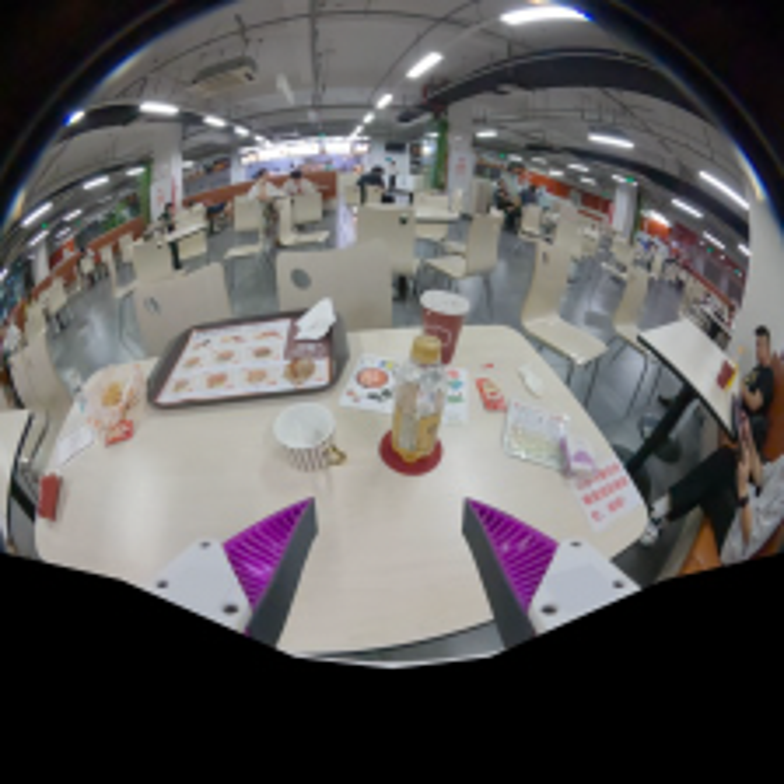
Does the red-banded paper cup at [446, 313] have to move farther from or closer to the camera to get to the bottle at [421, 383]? Closer.
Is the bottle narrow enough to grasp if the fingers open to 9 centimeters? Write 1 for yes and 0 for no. 1
